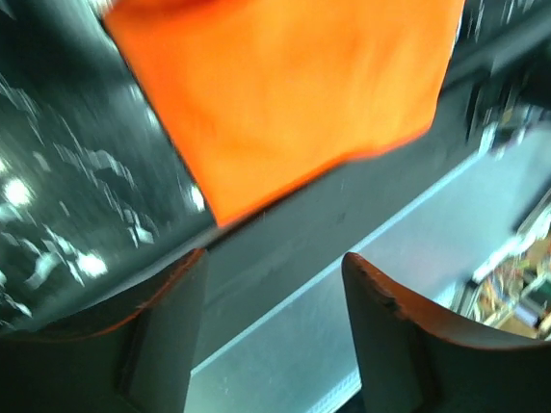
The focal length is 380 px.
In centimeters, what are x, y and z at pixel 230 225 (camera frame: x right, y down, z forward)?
(-3.4, 1.5, 28.6)

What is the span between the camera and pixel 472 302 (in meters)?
0.814

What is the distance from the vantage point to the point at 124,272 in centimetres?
25.2

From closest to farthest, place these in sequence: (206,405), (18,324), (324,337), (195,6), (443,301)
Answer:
(195,6) < (18,324) < (206,405) < (324,337) < (443,301)

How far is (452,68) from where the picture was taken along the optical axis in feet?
1.133

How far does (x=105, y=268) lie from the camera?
0.790ft

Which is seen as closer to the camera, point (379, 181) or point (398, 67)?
point (398, 67)

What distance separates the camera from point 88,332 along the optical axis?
0.065 metres

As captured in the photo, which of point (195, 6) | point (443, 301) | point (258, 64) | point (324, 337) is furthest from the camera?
point (443, 301)

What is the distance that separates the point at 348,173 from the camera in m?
0.335

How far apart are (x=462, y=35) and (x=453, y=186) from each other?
207 millimetres

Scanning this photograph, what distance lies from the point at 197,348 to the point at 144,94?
237 millimetres

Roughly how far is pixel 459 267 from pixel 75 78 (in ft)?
2.280

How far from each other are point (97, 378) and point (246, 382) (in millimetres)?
414

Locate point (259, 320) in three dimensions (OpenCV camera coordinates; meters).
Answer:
(-0.016, 0.115, 0.377)

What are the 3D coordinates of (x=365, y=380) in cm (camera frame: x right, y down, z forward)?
(2.7, 5.2, 11.0)

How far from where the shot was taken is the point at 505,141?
48.2 centimetres

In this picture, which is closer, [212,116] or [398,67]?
[212,116]

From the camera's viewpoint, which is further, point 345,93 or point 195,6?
point 345,93

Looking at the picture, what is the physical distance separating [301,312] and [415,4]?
314 mm

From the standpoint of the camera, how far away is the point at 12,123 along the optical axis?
17.0 centimetres

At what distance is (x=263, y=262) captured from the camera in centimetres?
33.1

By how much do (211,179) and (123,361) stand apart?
0.568 ft
